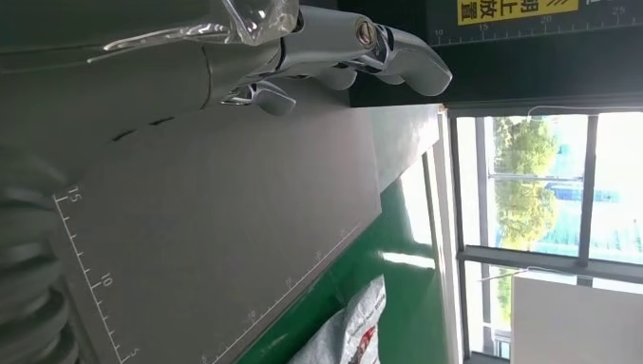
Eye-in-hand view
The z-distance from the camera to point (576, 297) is 1374 millimeters.
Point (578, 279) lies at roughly 1392 millimeters from the camera.
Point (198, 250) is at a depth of 239 millimeters.
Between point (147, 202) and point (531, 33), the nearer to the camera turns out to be point (147, 202).
